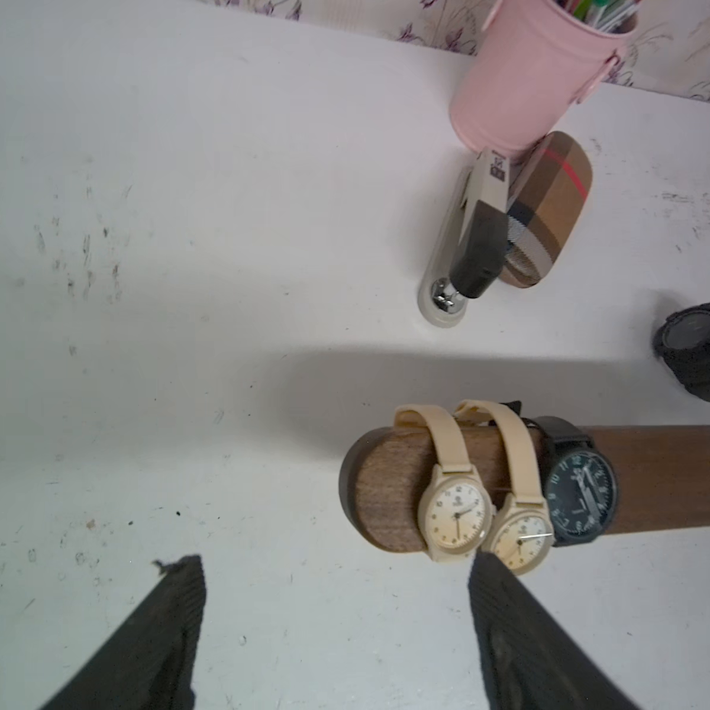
From the camera's view, would pushing the stapler on its left side make it slide toward the dark-dial watch at (577,471)? -> Yes
With the camera turned upside down around its lens axis, which side of the outer cream watch at (455,509) would the dark-dial watch at (577,471) be on, right or left? -> Left
To keep a tool well away from the chunky black sport watch at (699,344), on which side of the outer cream watch at (455,509) should it wait, right or left in the image? -> Left
On which side should I place a label so it sits over the stapler, left or right? -> Right
A horizontal line sweeps down the photo from the top edge. Which of the stapler or the outer cream watch at (455,509) does it touch first? -> The stapler
From the camera's own point of view, is the chunky black sport watch at (699,344) toward its right or left? -> Right
